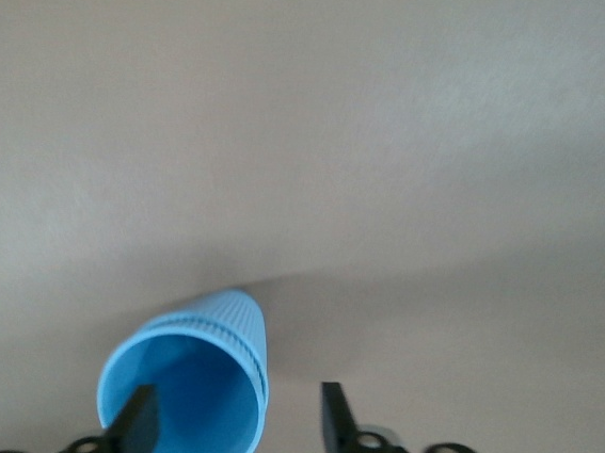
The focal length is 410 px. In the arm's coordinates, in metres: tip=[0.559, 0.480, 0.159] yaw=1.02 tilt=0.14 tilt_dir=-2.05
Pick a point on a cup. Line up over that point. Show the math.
Cup: pixel (201, 352)
Spot straight below the gripper: (249, 375)
Offset right in the image ≈ -0.056 m
Offset up in the image ≈ -0.035 m (measured in the arm's xy plane; from this camera angle, the point appears above the landing spot)
Image right, in the arm's axes = (cos(yaw), sin(yaw)) = (cos(1.02), sin(1.02)) = (0.523, 0.852)
Image up, in the arm's axes = (-sin(yaw), cos(yaw)) = (-0.852, 0.523)
Move = offset right × image right + offset up × image up = -0.056 × (0.523, 0.852) + (-0.035) × (-0.852, 0.523) = (0.001, -0.066) m
Target = tip + move = (0.559, 0.480) + (0.001, -0.066) = (0.560, 0.414) m
Distance to move = √(0.001² + (-0.066)²) = 0.066 m
Lined up before the move (within 0.02 m)? 0.066 ≥ 0.02, so no
